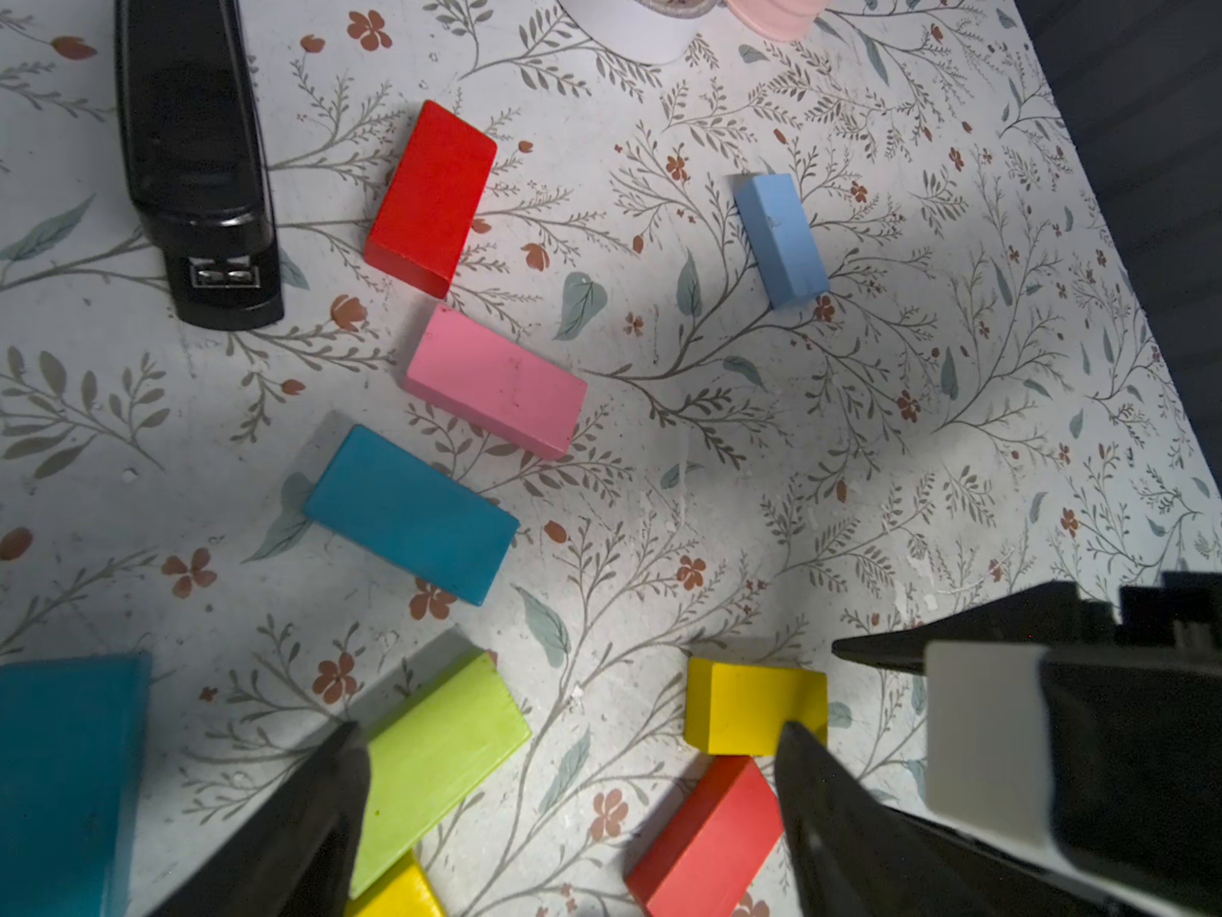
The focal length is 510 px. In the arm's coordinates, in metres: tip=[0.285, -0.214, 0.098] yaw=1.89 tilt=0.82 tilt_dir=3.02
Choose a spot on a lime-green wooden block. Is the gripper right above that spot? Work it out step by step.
Lime-green wooden block: pixel (440, 756)
Spot straight below the gripper: (475, 690)
Offset right in the image: about -0.010 m
Offset up in the image: about -0.017 m
Image right, in the arm's axes = (cos(yaw), sin(yaw)) = (cos(1.89), sin(1.89)) = (-0.314, 0.949)
Image up, in the arm's axes = (-sin(yaw), cos(yaw)) = (-0.949, -0.314)
Move = offset right * image right + offset up * image up = -0.010 * (-0.314, 0.949) + (-0.017) * (-0.949, -0.314) = (0.019, -0.004) m
Goal = tip + move = (0.285, -0.214) + (0.019, -0.004) = (0.304, -0.218) m
Distance to move = sqrt(0.019^2 + (-0.004)^2) = 0.019 m
Lined up (within 0.02 m)? 0.019 < 0.02, so yes
